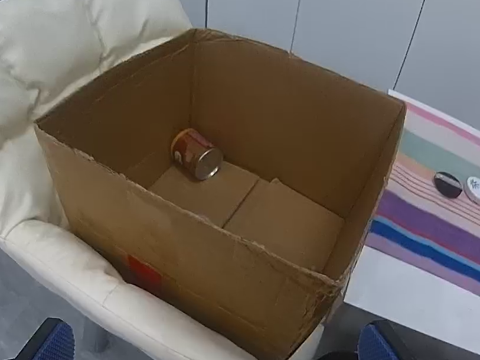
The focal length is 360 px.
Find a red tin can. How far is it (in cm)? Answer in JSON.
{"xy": [198, 155], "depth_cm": 51.8}
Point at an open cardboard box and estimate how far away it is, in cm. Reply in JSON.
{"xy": [193, 260], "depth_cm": 28.7}
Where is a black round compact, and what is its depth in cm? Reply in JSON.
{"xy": [447, 184], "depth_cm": 51.5}
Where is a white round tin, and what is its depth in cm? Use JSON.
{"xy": [478, 188], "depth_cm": 51.2}
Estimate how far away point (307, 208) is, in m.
0.53
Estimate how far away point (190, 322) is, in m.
0.31
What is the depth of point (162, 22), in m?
0.54
